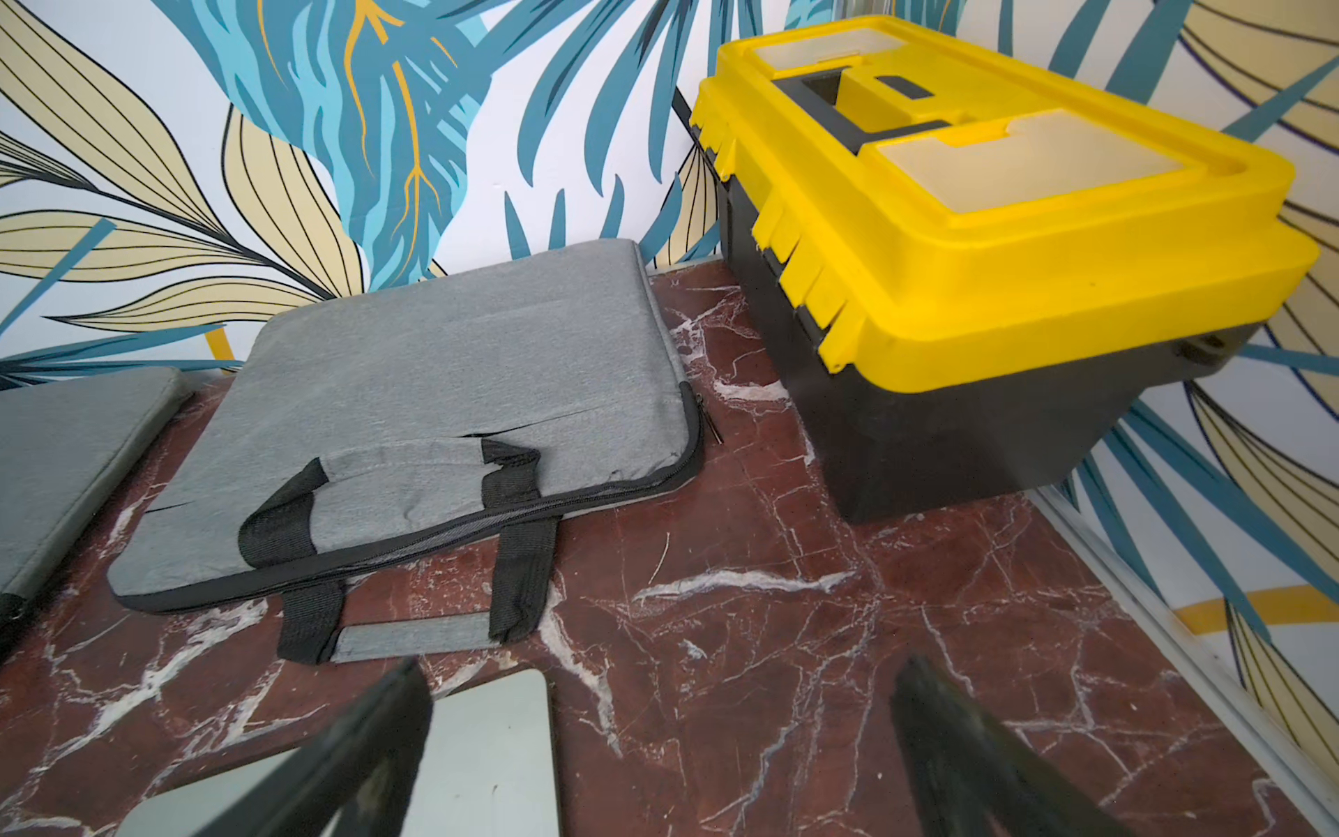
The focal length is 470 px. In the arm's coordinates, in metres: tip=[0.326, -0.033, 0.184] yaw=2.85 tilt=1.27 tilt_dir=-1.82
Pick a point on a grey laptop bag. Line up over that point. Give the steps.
Grey laptop bag: at (439, 413)
Spot straight below the gripper: (706, 821)
Offset right in the image ≈ -0.193 m
Offset up in the image ≈ 0.230 m
Image right, in the arm's axes = (cos(yaw), sin(yaw)) = (cos(2.85), sin(2.85)) = (-0.958, 0.287)
Image up, in the arm's axes = (-sin(yaw), cos(yaw)) = (-0.287, -0.958)
Move = offset right × image right + offset up × image up = -0.193 × (-0.958, 0.287) + 0.230 × (-0.287, -0.958) = (0.119, -0.276) m
New position = tip + move = (0.326, -0.033) + (0.119, -0.276) = (0.445, -0.309) m
Length of the move = √(0.119² + (-0.276)²) = 0.301 m
Lined up before moving (within 0.02 m)? 0.301 ≥ 0.02, so no
